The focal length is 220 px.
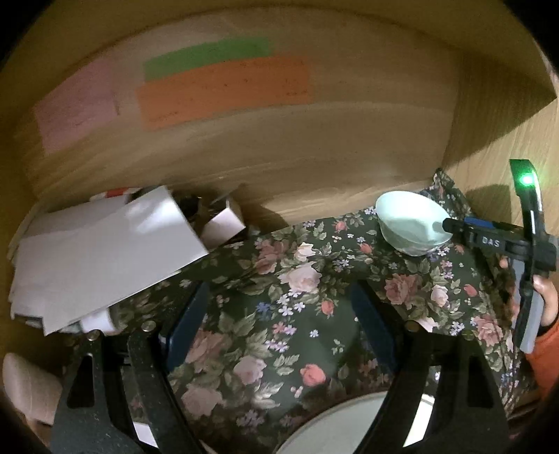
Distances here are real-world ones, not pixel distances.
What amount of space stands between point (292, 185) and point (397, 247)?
0.621ft

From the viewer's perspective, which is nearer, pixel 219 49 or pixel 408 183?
pixel 219 49

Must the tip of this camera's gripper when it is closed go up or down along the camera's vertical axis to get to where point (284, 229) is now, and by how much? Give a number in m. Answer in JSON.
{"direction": "up", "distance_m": 0.028}

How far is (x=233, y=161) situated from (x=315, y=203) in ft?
0.505

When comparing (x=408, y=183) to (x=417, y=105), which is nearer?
(x=417, y=105)

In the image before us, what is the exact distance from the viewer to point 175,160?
244 millimetres

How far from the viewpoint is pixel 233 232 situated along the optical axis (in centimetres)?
25.1

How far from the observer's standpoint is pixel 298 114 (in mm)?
247

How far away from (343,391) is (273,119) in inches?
12.83

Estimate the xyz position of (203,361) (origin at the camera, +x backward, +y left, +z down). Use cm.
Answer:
(-20.2, 8.9, 15.9)

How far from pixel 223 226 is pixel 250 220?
0.324 ft

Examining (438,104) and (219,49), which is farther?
(438,104)

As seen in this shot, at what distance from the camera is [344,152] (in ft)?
0.987

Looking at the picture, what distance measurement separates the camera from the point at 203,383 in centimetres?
18.2

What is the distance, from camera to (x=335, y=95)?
0.237 metres

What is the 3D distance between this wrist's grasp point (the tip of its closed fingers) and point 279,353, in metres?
0.135

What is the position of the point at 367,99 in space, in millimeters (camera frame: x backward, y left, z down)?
(-247, -124, -178)

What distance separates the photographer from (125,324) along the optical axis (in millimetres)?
187

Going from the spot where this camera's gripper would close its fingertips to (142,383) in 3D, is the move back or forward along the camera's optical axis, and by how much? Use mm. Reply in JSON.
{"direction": "back", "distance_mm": 90}

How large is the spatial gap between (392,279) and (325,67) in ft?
0.980

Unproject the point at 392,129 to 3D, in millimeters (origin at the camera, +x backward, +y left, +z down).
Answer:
(-289, -183, -156)

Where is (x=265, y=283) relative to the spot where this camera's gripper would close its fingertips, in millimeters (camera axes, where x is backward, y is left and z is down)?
(-151, 19, 44)

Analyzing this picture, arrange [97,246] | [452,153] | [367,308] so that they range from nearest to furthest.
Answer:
1. [367,308]
2. [97,246]
3. [452,153]

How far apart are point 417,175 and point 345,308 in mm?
316

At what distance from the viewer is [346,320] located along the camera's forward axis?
0.773 feet

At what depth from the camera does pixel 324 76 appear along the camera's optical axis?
0.217 metres

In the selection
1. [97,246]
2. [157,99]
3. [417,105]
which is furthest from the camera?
[417,105]
